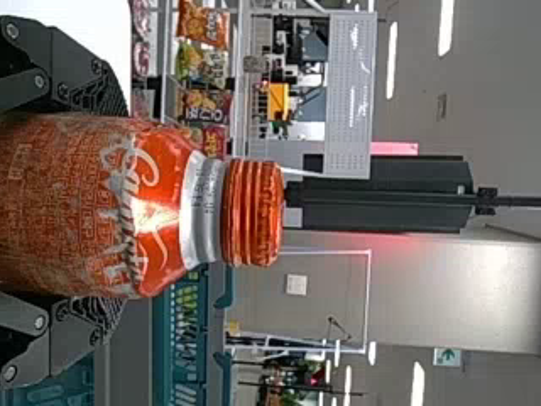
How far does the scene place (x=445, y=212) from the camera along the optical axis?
1573 millimetres

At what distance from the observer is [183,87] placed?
1481 mm

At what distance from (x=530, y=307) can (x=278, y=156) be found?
1782 millimetres

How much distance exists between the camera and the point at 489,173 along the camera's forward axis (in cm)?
304.9

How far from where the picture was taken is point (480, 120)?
3.27 m

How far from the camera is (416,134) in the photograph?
4.87 metres

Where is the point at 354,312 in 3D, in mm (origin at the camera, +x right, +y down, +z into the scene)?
(527, 691, 2328)

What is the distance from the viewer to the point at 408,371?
4682mm

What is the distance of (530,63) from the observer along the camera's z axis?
267.8cm

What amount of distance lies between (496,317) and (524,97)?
1.61m

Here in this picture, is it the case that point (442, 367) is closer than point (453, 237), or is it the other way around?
point (453, 237)

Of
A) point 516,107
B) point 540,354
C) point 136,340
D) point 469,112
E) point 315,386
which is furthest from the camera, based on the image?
point 315,386

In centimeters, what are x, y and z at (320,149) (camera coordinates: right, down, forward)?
(29.7, -32.0, 221.0)

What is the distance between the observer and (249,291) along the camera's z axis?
2381 millimetres

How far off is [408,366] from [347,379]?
8.788 feet

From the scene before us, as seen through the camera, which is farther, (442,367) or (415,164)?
(442,367)

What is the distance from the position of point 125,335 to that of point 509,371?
10.207ft

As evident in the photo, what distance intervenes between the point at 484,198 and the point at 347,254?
0.99 metres

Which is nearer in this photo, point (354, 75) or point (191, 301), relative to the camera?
point (191, 301)

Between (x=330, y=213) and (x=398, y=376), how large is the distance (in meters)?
4.40

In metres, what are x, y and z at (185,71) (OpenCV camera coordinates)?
(-0.346, -0.530, 1.470)

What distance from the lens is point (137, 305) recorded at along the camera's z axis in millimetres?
277

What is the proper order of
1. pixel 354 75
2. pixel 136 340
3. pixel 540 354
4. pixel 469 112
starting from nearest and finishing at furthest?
pixel 136 340 < pixel 354 75 < pixel 540 354 < pixel 469 112
